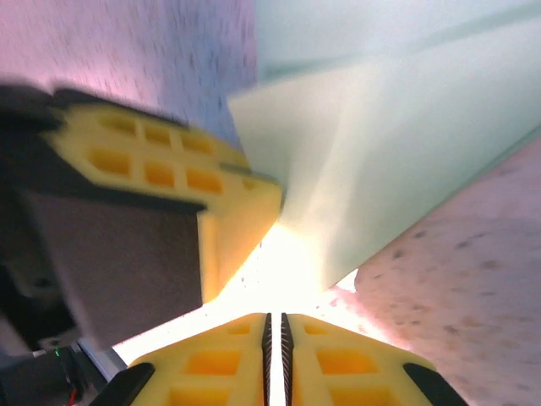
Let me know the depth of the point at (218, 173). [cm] 9.3 cm
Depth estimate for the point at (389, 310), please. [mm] 94 mm
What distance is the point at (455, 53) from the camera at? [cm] 7.2 cm
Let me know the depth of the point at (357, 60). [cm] 8.7 cm
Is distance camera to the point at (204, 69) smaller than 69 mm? nope
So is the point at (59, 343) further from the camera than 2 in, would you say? yep
